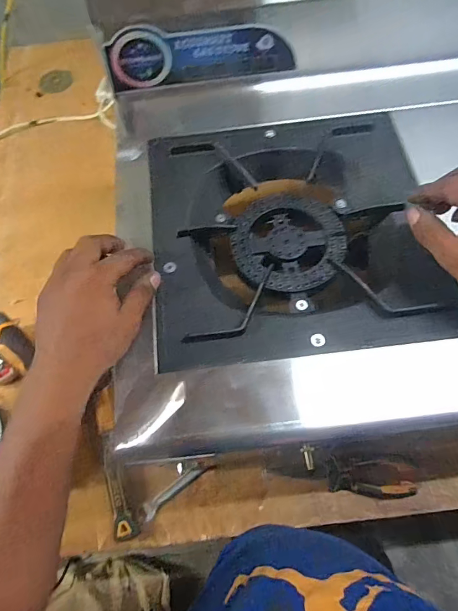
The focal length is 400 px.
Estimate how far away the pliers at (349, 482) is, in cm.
58.1
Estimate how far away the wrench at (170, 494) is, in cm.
59.7
